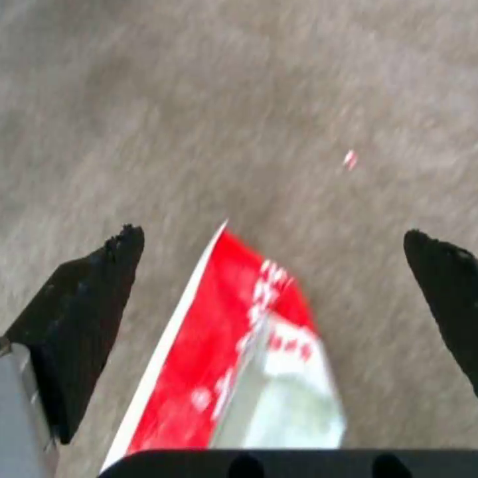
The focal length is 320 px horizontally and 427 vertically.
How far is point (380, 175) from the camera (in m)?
0.238
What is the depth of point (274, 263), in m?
0.219
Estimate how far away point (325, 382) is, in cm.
17.0
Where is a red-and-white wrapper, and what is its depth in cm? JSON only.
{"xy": [241, 304], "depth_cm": 19.3}
